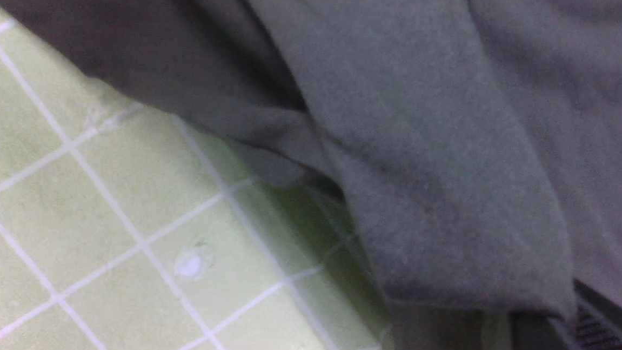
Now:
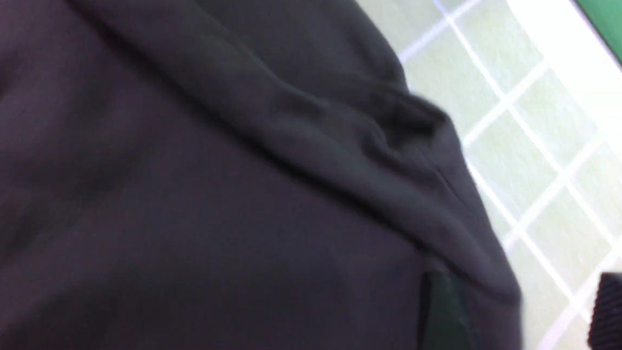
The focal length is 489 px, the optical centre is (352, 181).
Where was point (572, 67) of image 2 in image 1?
out of view
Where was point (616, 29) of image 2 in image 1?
out of view
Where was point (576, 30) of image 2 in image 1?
out of view
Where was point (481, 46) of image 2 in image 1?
out of view
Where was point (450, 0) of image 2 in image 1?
out of view
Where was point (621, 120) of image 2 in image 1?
out of view
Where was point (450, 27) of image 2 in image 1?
out of view
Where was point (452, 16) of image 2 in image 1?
out of view
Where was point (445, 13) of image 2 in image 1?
out of view
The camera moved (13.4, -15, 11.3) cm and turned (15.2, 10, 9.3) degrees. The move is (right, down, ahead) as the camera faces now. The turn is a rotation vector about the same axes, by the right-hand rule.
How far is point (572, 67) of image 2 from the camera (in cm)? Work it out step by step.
Match in image 1: out of view, so can't triangulate
Depth ≈ 26.9 cm
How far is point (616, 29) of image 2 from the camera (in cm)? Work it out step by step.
Match in image 1: out of view, so can't triangulate
Depth ≈ 27.0 cm
